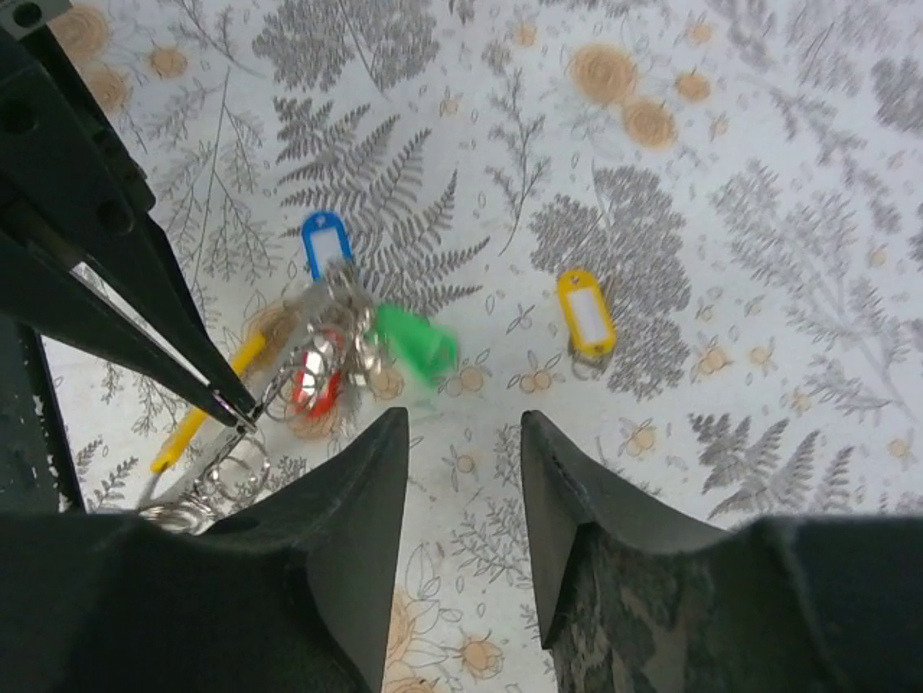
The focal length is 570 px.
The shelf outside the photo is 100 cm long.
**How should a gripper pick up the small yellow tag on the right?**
Pinch it gently by its sides.

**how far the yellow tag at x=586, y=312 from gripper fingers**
approximately 16.5 cm

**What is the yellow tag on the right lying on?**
The yellow tag is lying on the pale printed surface.

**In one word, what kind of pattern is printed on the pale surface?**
Botanical

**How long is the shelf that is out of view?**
The shelf is 100 cm long.

